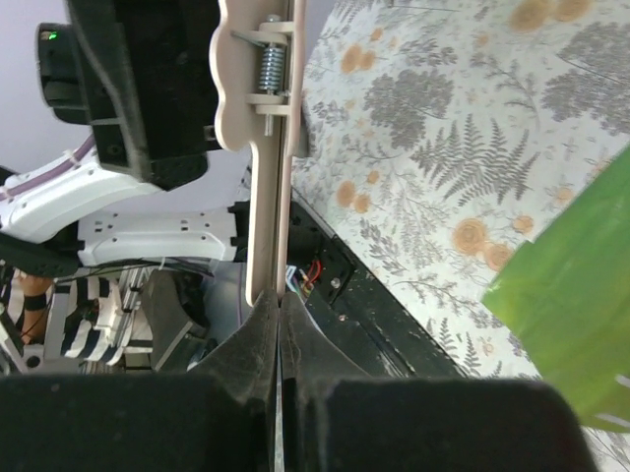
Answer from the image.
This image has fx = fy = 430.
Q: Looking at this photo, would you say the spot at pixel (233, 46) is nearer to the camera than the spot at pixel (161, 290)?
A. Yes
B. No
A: A
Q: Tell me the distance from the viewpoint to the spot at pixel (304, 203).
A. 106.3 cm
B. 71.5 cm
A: B
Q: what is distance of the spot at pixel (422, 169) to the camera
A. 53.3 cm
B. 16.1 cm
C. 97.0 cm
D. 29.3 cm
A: A
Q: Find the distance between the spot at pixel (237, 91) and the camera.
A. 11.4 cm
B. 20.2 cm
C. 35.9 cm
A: A
